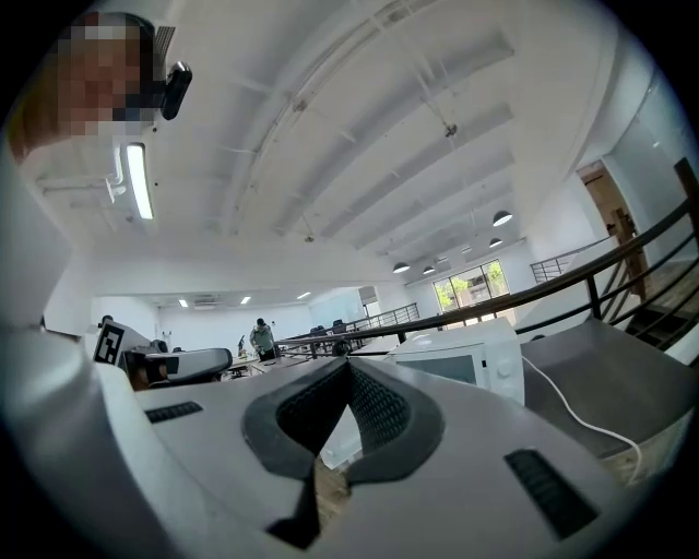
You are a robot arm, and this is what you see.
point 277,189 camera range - 9.5 ft
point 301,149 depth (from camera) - 7.3 ft
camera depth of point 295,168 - 8.4 ft
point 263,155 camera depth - 5.9 ft
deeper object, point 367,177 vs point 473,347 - point 367,177
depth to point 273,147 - 6.0 ft
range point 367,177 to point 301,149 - 5.2 ft
